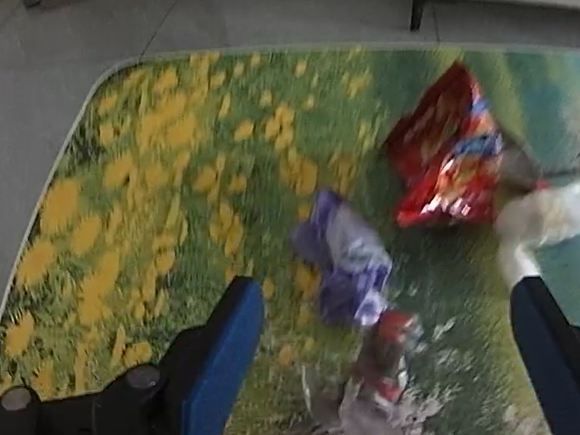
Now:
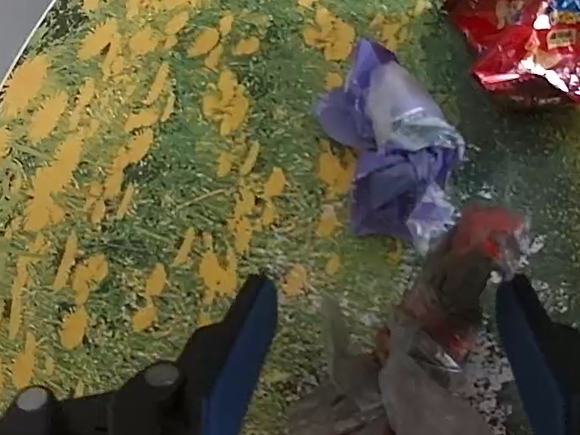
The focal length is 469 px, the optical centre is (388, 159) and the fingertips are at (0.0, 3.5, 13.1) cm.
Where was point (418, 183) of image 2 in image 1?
[359, 293]
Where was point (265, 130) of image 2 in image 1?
[256, 251]
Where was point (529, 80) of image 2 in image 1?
[439, 211]
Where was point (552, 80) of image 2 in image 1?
[456, 209]
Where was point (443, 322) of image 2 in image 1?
[379, 377]
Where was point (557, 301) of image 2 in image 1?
[463, 362]
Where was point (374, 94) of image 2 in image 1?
[330, 228]
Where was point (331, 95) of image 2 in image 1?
[302, 226]
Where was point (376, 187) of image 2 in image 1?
[333, 294]
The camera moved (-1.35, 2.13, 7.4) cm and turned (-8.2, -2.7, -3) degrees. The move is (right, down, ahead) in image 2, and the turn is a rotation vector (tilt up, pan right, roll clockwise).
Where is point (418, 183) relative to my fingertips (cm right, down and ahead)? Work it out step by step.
Same point in image 1: (359, 293)
Lens distortion: small
Without the rotation = (359, 293) rotated by (8.2, 2.7, 3) degrees = (377, 222)
Parallax in x = 377 - 418 = -41 px
Pixels from centre = 377 - 388 = -11 px
Depth = (focal length · move right - pixels from centre · move ahead) / parallax = (469 · (-1.35) - (-11) · 7.4) / (-41) = (-633.15 - (-81.4)) / (-41) = -551.75 / (-41) = 13.5 cm
Right of the camera = (x - centre x) · depth / focal length = (418 - 388) · 13.5 / 469 = 0.9 cm
Down from the camera = (y - centre y) · depth / focal length = (183 - 159) · 13.5 / 469 = 0.7 cm
Offset = (right, down, depth) - fingertips = (0.9, 0.7, 13.5) - (0.0, 3.5, 13.1) = (0.9, -2.8, 0.4) cm
Between the fingers? no
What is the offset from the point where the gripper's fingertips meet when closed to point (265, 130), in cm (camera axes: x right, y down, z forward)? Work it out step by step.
Same point in image 1: (256, 251)
Lens distortion: too large to triangulate
Depth ≈ 17.2 cm
Right of the camera = (x - centre x) · depth / focal length = (265 - 388) · 17.2 / 469 = -4.5 cm
Down from the camera = (y - centre y) · depth / focal length = (130 - 159) · 17.2 / 469 = -1.1 cm
Offset = (right, down, depth) - fingertips = (-4.5, -1.1, 17.2) - (0.0, 3.5, 13.1) = (-4.5, -4.6, 4.1) cm
Between the fingers? no
